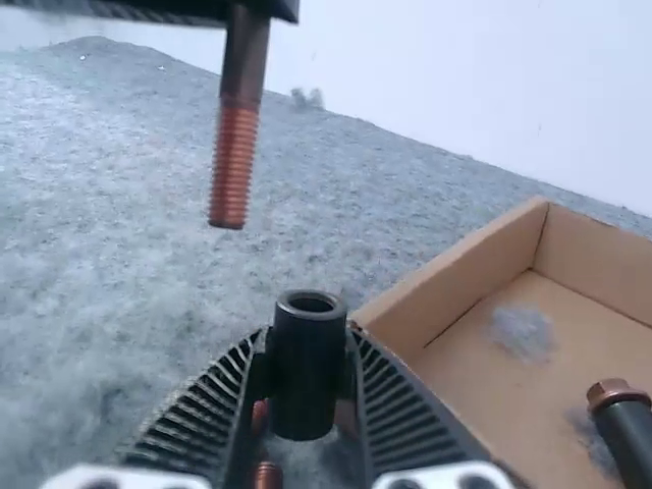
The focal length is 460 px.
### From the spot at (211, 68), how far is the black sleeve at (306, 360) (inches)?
roughly 19.4 in

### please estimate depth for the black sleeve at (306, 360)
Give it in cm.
I'd say 11.0 cm.

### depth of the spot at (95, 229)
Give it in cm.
Its depth is about 23.0 cm.

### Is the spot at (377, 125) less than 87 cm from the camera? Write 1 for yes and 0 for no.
1

